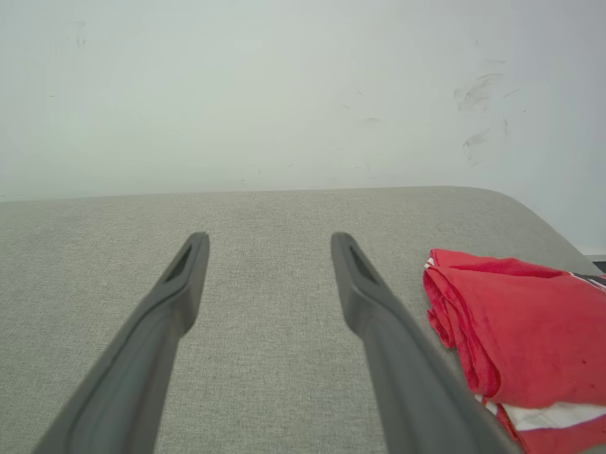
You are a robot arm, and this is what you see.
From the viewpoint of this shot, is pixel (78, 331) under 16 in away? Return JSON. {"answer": true}
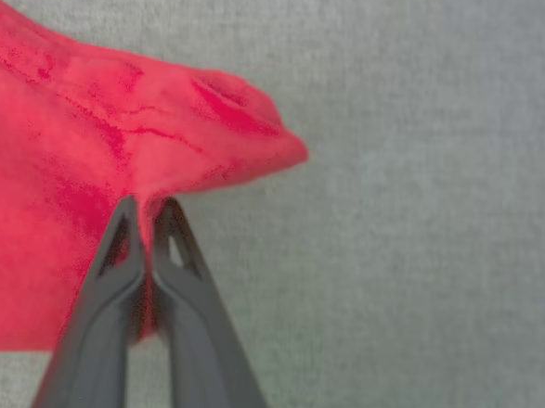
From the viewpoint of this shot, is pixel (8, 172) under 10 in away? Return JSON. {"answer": true}
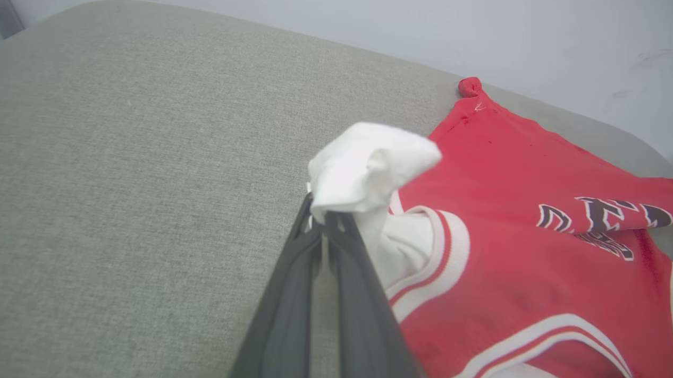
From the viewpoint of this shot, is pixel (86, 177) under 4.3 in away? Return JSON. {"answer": false}
